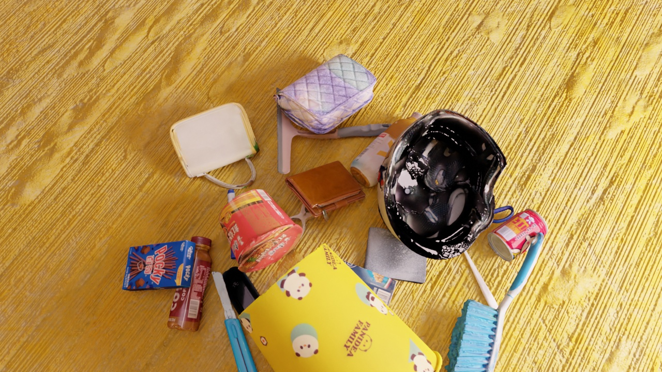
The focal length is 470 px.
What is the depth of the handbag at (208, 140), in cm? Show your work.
Opposite edges: (211, 108), (241, 189)
Actual size: about 18.2 cm
Size in the image = sqrt((241 - 211)^2 + (189 - 108)^2) = 86 px
Distance = focal length * actual size / size in the image = 470 * 18.2 / 86 = 99.5 cm
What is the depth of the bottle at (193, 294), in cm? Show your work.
Opposite edges: (204, 237), (182, 330)
Actual size: about 18.2 cm
Size in the image = sqrt((204 - 182)^2 + (330 - 237)^2) = 96 px
Distance = focal length * actual size / size in the image = 470 * 18.2 / 96 = 89.1 cm
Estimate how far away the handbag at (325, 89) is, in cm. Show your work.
Opposite edges: (288, 118), (369, 71)
Actual size: about 19.8 cm
Size in the image = sqrt((369 - 288)^2 + (118 - 71)^2) = 94 px
Distance = focal length * actual size / size in the image = 470 * 19.8 / 94 = 99.0 cm
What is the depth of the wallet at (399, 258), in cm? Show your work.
Opposite edges: (366, 248), (426, 262)
Actual size: about 12.1 cm
Size in the image = sqrt((426 - 366)^2 + (262 - 248)^2) = 62 px
Distance = focal length * actual size / size in the image = 470 * 12.1 / 62 = 91.7 cm
